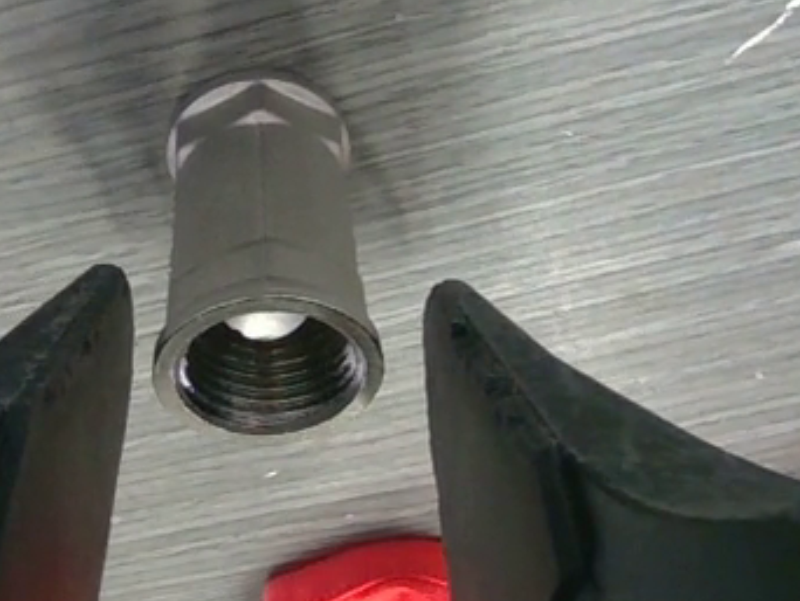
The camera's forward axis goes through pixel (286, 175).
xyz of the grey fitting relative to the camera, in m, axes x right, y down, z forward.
(-0.002, 0.022, 0.122)
